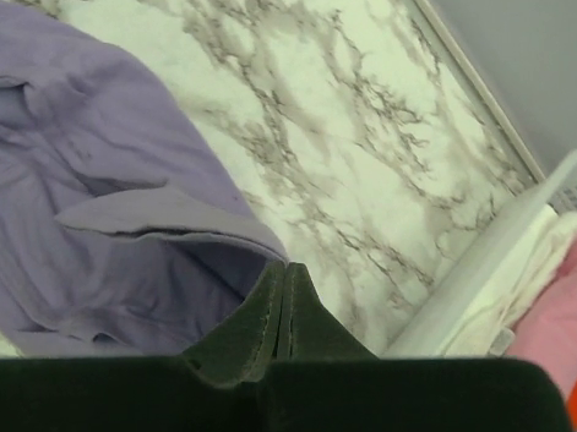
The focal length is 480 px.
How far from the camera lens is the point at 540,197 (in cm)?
44.9

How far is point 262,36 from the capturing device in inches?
18.46

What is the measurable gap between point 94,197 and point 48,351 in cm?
12.2

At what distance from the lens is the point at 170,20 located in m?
0.439

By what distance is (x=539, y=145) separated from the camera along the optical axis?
0.572 meters

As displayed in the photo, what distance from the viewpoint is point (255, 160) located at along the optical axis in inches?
17.99

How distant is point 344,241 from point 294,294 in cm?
37.3

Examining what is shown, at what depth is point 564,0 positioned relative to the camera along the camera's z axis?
43.9 cm

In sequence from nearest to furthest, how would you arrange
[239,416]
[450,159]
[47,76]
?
[239,416] → [47,76] → [450,159]

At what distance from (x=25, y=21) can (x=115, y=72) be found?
2.83 inches

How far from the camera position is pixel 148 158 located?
1.345 ft

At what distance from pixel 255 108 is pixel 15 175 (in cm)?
21.1

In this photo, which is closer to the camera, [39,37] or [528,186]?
[39,37]

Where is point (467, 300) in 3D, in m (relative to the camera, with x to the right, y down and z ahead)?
(0.168, 0.079, 0.445)

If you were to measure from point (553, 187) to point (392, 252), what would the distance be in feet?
0.550

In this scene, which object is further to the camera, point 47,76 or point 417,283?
point 417,283

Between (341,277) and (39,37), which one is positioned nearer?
(39,37)

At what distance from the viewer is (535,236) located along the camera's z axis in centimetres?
47.8

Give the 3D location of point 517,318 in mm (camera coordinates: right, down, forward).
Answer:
(228, 102, 468)

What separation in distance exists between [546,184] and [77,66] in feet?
1.390

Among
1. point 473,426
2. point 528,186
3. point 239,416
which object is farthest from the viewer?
point 528,186

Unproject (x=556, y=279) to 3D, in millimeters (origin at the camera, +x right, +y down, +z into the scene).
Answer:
(276, 66, 482)

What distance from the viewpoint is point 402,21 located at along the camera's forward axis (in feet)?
1.738
